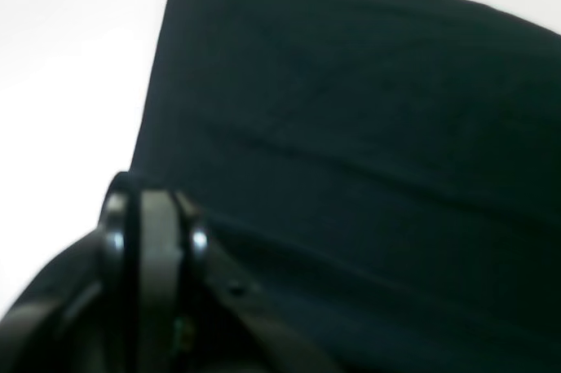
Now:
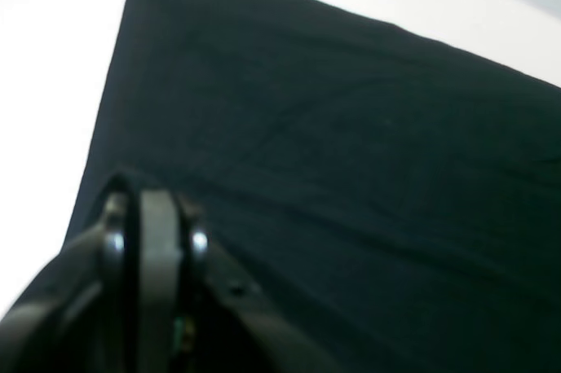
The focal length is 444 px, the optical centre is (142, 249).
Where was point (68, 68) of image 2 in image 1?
[120, 39]
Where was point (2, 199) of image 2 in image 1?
[65, 156]
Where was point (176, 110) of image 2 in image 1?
[223, 74]
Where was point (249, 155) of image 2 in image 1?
[295, 113]
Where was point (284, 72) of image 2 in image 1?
[328, 36]
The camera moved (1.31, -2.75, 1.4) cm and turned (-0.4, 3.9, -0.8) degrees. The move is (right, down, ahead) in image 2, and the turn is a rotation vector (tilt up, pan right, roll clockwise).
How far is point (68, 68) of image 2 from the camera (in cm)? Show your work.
In image 1: (120, 39)
Lens distortion: small
Without the rotation = (120, 39) rotated by (0.4, -3.9, 0.8) degrees = (92, 34)
Parallax in y = 34 - 68 = -34 px
Pixels from centre = 34 - 249 = -215 px
Depth = (focal length * move down - pixels from centre * move ahead) / parallax = (444 * (-2.75) - (-215) * 1.4) / (-34) = (-1221 - (-301)) / (-34) = -920 / (-34) = 27.1 cm
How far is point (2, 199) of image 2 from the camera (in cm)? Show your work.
In image 1: (65, 156)
Lens distortion: small
Without the rotation = (65, 156) rotated by (0.4, -3.9, 0.8) degrees = (35, 150)
Parallax in y = 150 - 199 = -49 px
Pixels from centre = 150 - 249 = -99 px
Depth = (focal length * move down - pixels from centre * move ahead) / parallax = (444 * (-2.75) - (-99) * 1.4) / (-49) = (-1221 - (-138.6)) / (-49) = -1082.4 / (-49) = 22.1 cm
